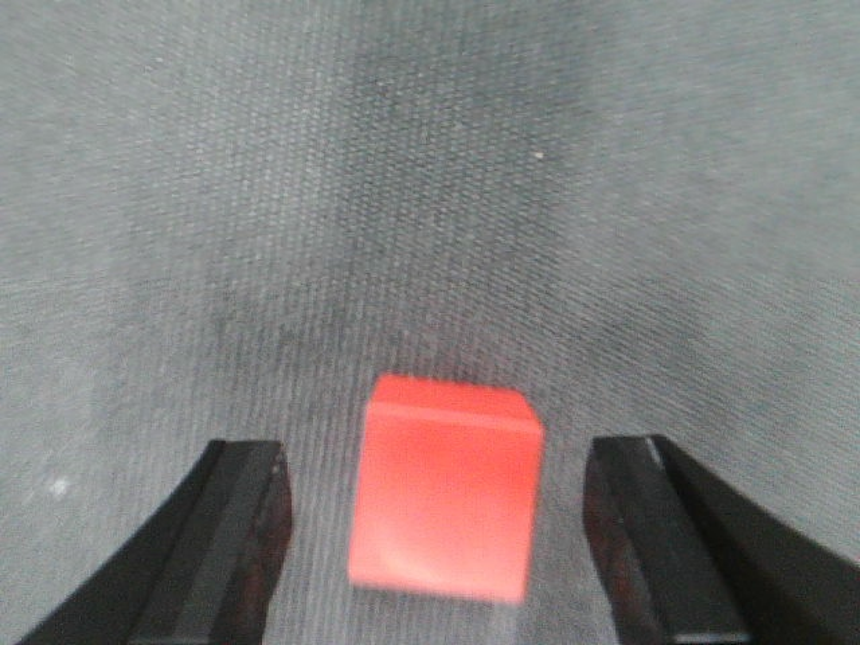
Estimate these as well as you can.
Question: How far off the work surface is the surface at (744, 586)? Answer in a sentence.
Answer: It's 8.9 centimeters up.

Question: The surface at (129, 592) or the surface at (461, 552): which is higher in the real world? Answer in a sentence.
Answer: It's the surface at (129, 592).

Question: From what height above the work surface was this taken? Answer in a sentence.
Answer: The camera is at 16.1 centimeters.

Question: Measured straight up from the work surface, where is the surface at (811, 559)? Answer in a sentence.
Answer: It's 8.8 centimeters up.

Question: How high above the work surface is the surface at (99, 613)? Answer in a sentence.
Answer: It's 9.0 centimeters up.

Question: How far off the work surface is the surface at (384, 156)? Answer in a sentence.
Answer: It's 0.0 centimeters up.

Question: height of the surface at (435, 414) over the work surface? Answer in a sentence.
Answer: It's 3.5 centimeters up.

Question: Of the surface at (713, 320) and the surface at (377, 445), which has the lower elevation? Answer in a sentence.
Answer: It's the surface at (713, 320).

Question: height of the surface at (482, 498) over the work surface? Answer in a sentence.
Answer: It's 3.7 centimeters up.

